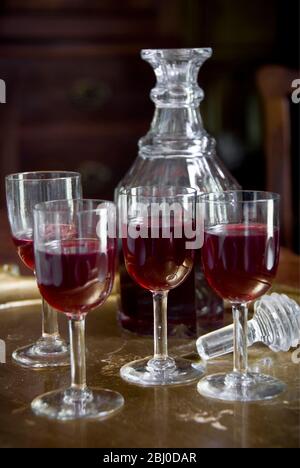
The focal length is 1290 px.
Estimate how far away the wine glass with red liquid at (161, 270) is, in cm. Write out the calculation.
Endpoints: (160, 186), (162, 385)
Actual size ~ 14.4 cm
Size in pixels = sqrt((162 - 160)**2 + (385 - 186)**2) = 199 px
Depth = focal length * actual size / size in pixels = 1290 * 14.4 / 199 = 93.3 cm
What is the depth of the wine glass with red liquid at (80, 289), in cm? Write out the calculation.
Endpoints: (77, 199), (76, 419)
Actual size ~ 14.7 cm
Size in pixels = sqrt((77 - 76)**2 + (419 - 199)**2) = 220 px
Depth = focal length * actual size / size in pixels = 1290 * 14.7 / 220 = 86.2 cm
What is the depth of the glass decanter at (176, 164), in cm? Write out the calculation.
Endpoints: (176, 49), (176, 334)
Actual size ~ 23.4 cm
Size in pixels = 334 - 49 = 285 px
Depth = focal length * actual size / size in pixels = 1290 * 23.4 / 285 = 105.9 cm
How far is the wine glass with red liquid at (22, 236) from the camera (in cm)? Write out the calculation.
Endpoints: (43, 171), (43, 367)
Actual size ~ 15.1 cm
Size in pixels = 367 - 171 = 196 px
Depth = focal length * actual size / size in pixels = 1290 * 15.1 / 196 = 99.4 cm
